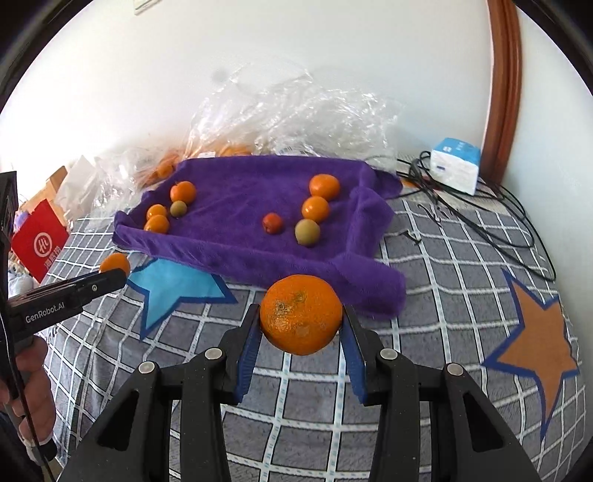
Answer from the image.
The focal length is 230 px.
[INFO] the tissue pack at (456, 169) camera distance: 0.29 m
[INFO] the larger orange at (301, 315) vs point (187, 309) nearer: the larger orange at (301, 315)
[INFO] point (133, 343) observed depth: 0.17 m
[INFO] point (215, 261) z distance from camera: 0.21 m
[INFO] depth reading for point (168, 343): 0.17 m
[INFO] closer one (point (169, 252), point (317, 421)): point (317, 421)
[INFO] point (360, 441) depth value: 0.11 m
